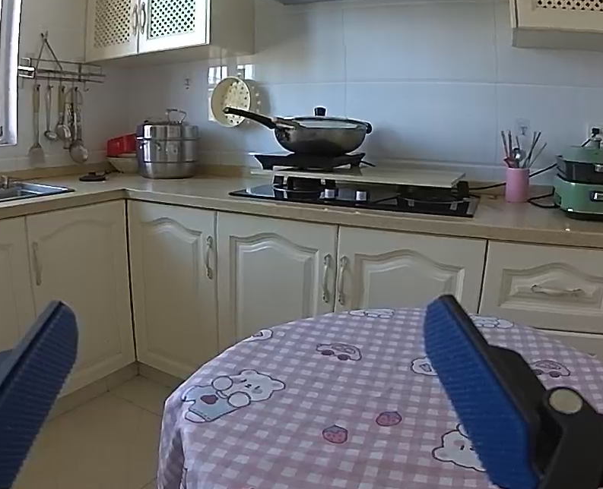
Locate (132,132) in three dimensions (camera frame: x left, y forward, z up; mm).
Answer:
(862, 2243, 564)

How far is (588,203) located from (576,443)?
1272mm

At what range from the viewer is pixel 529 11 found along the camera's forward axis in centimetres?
114.9

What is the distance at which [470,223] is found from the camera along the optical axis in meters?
1.14

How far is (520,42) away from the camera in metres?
1.36

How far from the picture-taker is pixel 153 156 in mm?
1899

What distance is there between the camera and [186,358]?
1665 millimetres

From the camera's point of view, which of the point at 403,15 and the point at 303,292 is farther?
the point at 403,15

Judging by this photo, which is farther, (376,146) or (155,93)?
(155,93)

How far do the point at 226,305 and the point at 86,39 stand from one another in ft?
4.82

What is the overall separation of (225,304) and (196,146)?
0.81 m

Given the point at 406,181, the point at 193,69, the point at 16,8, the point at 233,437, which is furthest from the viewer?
the point at 193,69

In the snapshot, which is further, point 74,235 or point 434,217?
point 74,235

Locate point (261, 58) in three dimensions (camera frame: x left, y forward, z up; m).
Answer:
(0.165, 1.907, 0.798)

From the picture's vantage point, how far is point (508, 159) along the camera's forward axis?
145.5 centimetres

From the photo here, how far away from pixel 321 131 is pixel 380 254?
0.48 meters

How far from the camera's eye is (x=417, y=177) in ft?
4.54

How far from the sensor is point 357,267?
4.239ft

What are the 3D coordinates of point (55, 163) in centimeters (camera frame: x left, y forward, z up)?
(112.1, 190.9, 34.7)

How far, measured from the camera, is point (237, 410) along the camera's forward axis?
0.51m

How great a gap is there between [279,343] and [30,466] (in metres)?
1.08

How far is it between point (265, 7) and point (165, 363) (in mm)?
1541

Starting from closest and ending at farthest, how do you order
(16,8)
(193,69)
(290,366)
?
1. (290,366)
2. (16,8)
3. (193,69)
